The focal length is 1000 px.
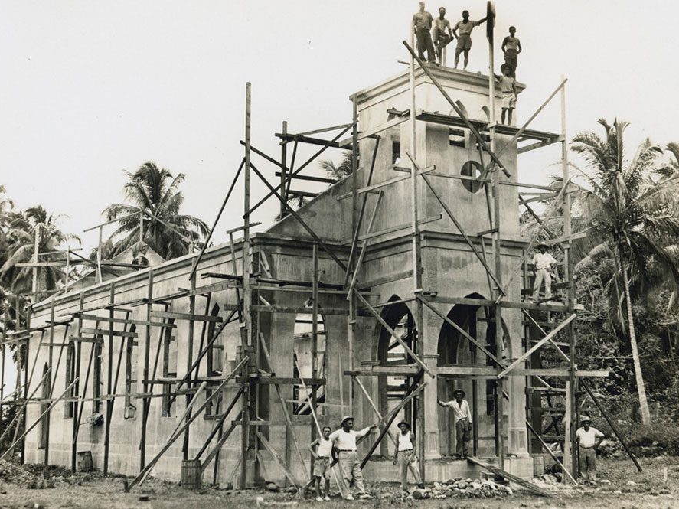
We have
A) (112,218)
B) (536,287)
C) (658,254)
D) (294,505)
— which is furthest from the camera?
(112,218)

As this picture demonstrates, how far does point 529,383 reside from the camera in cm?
2541

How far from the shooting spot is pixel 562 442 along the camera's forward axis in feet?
93.0

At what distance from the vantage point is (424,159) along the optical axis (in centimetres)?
2429

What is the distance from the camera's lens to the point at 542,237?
3934cm

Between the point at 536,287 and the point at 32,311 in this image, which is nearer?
the point at 536,287

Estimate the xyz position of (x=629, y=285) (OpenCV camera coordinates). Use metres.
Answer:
(11.61, 1.26, 40.01)

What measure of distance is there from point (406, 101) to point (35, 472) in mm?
15190

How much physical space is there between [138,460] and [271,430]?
19.8 feet

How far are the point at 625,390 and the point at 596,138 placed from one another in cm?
999

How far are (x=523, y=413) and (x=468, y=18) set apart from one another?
10.00 meters

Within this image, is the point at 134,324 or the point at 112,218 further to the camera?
the point at 112,218

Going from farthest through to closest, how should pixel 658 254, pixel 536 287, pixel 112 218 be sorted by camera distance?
pixel 112 218 > pixel 658 254 > pixel 536 287

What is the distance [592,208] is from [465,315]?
12986 mm

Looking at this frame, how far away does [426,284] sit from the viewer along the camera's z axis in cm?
2284

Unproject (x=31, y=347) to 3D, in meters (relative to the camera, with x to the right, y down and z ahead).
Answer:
(-11.76, 3.56, 37.84)

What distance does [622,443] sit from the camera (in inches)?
975

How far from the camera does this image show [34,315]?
127 feet

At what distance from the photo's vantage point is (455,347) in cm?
2675

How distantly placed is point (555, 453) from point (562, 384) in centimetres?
1343

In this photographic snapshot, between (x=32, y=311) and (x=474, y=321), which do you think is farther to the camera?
(x=32, y=311)

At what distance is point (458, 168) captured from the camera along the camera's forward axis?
82.0 ft

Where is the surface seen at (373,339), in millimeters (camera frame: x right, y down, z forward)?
(847, 2139, 25089)
